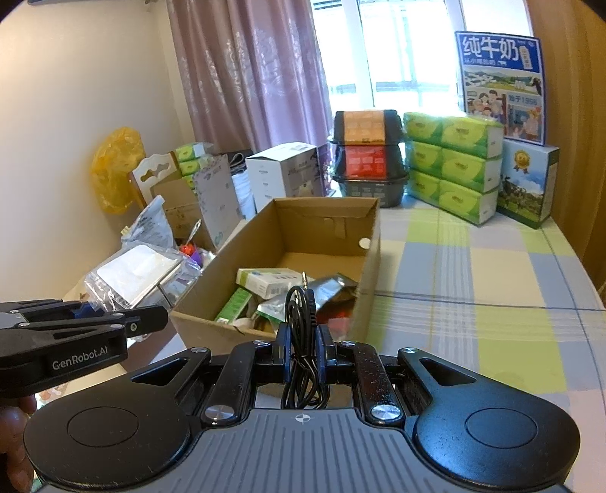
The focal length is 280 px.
Work out how far the point at <205, 468> is from the camera's viewpoint.
Answer:
About 39 millimetres
Looking at this photo, is the point at <532, 324> farther from the camera than the point at <258, 113>? Answer yes or no.
Answer:
No
Identify whichever of the point at <355, 138> and the point at <140, 229> lies farther from the camera.
Answer:
The point at <140, 229>
How far is the point at <520, 126> from where the picture was taken?
Answer:
About 477 millimetres
For this image, determine the depth of the point at <432, 225>.
Answer:
About 623 millimetres
From the point at <520, 126>, how far is the point at <205, 468>?
Answer:
About 793 millimetres
